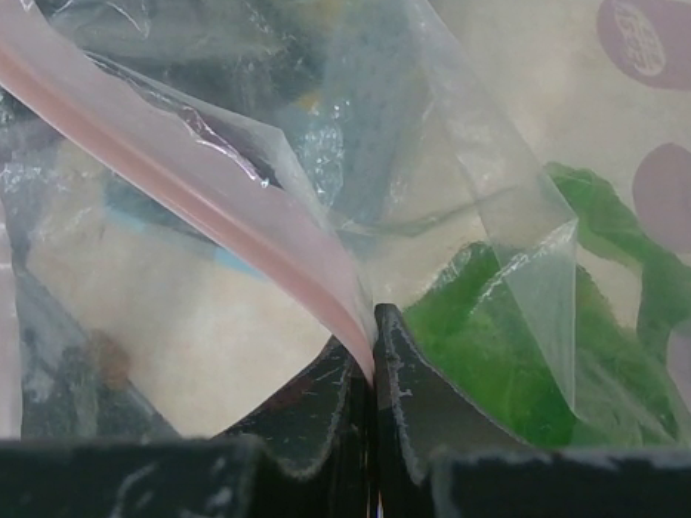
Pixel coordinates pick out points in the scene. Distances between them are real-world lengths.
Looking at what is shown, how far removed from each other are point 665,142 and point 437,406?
26.5 cm

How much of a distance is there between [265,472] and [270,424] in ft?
0.155

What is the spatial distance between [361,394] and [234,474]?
0.062 m

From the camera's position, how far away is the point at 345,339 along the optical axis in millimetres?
115

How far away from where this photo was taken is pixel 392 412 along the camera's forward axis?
0.087 m

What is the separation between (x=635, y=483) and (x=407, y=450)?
0.042m

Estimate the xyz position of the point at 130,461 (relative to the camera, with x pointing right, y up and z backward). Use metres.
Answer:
(-0.011, -0.010, -0.034)

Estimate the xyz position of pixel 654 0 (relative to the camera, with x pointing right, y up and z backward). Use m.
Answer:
(0.161, 0.134, -0.314)

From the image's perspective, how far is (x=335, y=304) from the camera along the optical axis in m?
0.117

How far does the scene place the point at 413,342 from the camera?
0.121 meters

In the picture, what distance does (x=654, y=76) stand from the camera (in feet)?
1.018

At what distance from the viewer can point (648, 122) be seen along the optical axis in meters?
0.304

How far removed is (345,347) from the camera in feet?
0.378

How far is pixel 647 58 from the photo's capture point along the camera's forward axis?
1.029 feet

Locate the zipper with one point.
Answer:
(133, 151)
